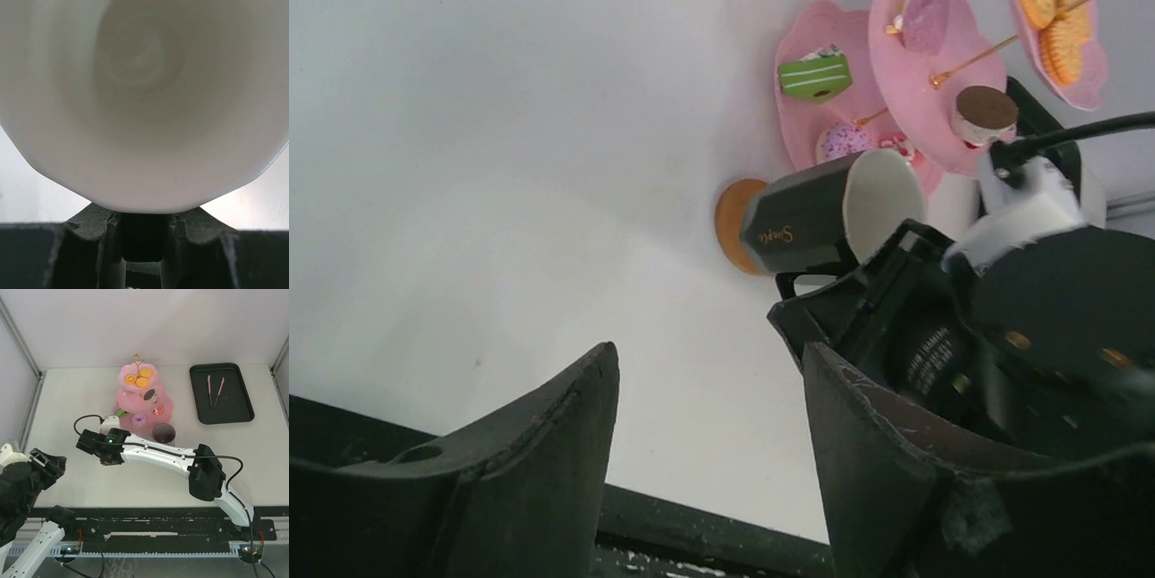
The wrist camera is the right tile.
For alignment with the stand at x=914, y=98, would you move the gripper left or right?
right
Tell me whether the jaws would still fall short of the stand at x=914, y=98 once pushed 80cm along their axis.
No.
